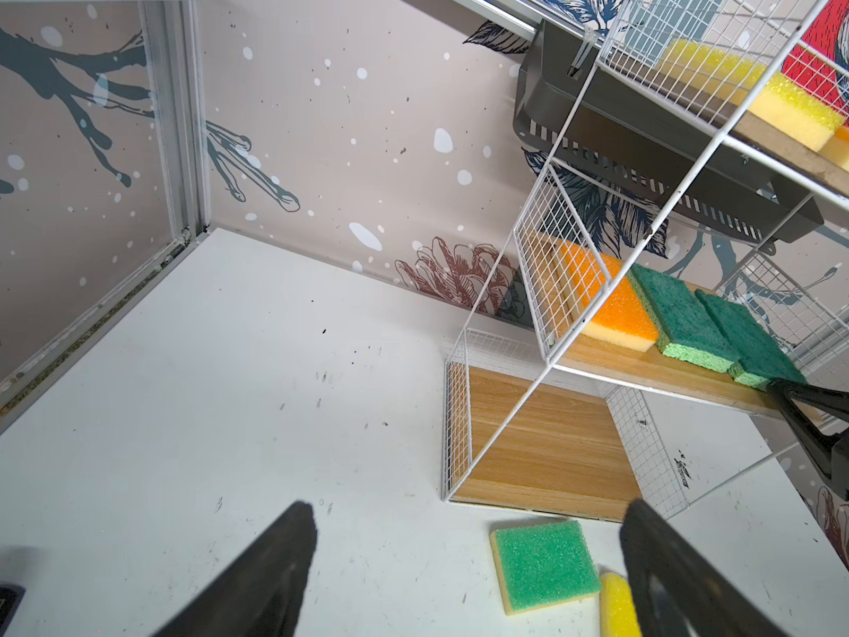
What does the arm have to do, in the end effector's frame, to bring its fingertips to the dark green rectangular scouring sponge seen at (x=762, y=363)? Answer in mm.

You'd move 284 millimeters to the right, 105 millimeters down and 216 millimeters forward.

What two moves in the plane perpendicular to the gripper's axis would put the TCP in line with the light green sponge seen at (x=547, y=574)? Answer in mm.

The alignment correction needed for the light green sponge seen at (x=547, y=574) in the tool frame is 91 millimeters to the right and 321 millimeters down.

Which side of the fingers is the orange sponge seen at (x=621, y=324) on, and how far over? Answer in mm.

Something like 136 millimeters to the right.

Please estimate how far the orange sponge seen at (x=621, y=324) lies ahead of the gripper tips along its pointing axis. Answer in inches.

Roughly 8.0 inches ahead of the tips.

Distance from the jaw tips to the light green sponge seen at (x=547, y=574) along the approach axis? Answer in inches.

6.4 inches.

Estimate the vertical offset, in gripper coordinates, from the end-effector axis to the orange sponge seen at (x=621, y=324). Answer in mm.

In gripper coordinates, the vertical correction needed to align with the orange sponge seen at (x=621, y=324) is 58 millimeters down.

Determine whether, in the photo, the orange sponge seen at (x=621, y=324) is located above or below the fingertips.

The orange sponge seen at (x=621, y=324) appears above the fingertips in the photo.

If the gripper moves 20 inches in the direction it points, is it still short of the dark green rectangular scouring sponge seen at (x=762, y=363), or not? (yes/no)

no

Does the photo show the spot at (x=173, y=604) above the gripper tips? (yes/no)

No.

